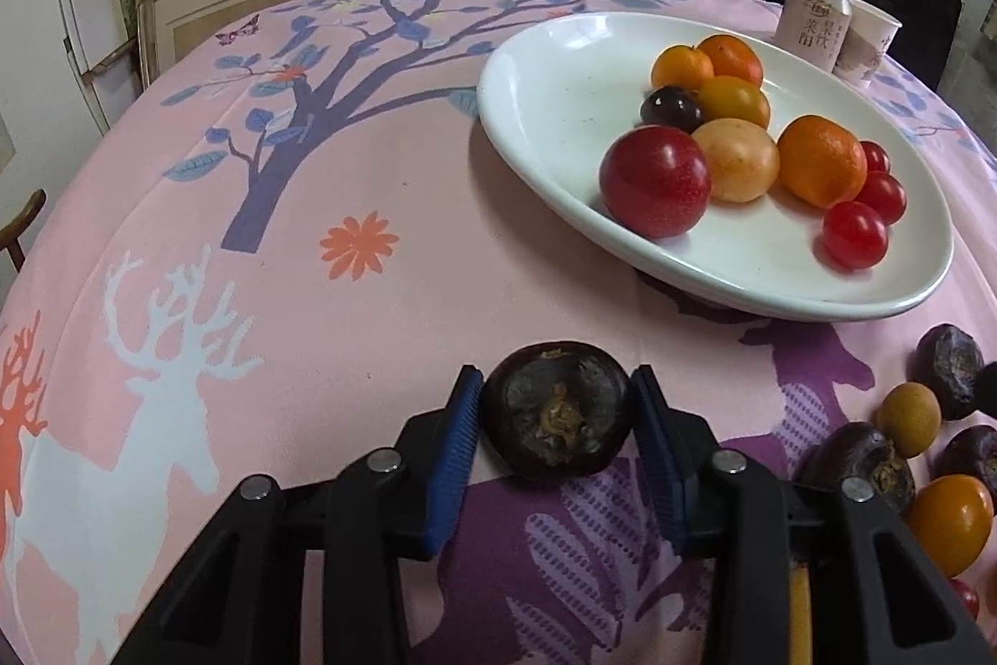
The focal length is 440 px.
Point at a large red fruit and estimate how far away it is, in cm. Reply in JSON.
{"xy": [653, 180], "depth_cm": 14.0}
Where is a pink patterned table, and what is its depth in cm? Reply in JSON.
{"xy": [204, 241], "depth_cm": 15.6}
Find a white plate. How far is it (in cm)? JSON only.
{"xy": [561, 99], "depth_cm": 21.9}
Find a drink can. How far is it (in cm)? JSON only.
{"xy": [812, 21], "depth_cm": 29.1}
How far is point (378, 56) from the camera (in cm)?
26.8
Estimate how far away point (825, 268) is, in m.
0.163
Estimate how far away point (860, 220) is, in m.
0.148
